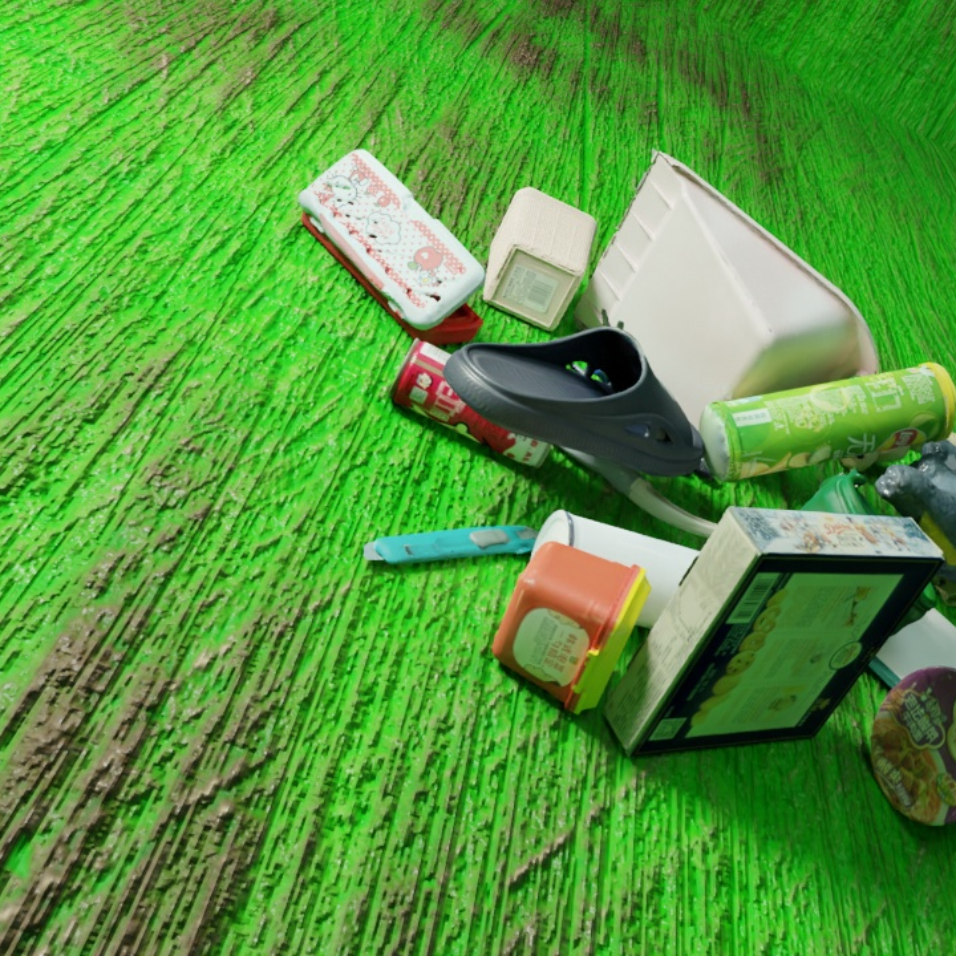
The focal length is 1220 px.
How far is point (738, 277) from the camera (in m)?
1.080
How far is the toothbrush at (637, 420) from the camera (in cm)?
113.4
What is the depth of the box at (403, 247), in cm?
108.4
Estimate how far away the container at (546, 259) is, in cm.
120.1
